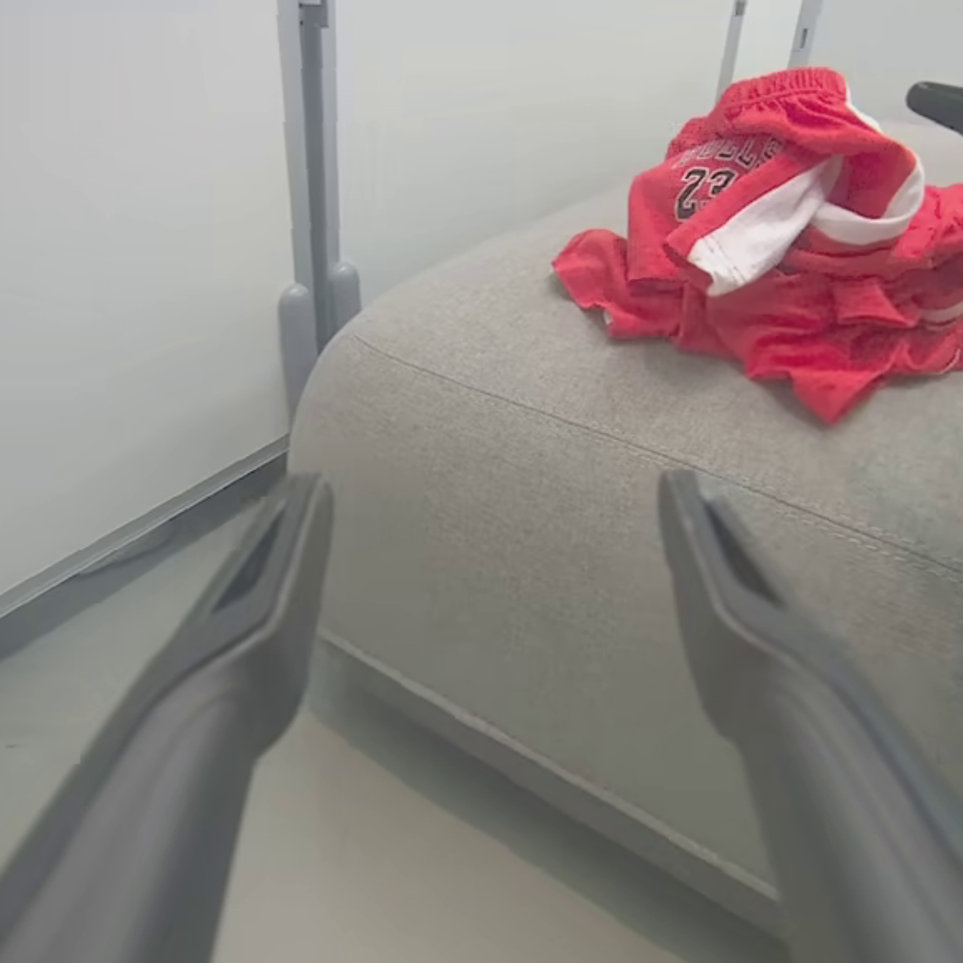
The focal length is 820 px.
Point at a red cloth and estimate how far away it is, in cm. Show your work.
Pixel: (823, 321)
Opposite edges: (664, 163), (958, 366)
Size in the image = sqrt((958 - 664)^2 + (366 - 163)^2) = 357 px
Actual size: about 19.2 cm
Distance from the camera = focal length * actual size / size in the image = 820 * 19.2 / 357 = 44.1 cm
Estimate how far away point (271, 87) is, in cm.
71.6
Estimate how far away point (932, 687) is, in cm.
35.0
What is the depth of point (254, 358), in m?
0.813
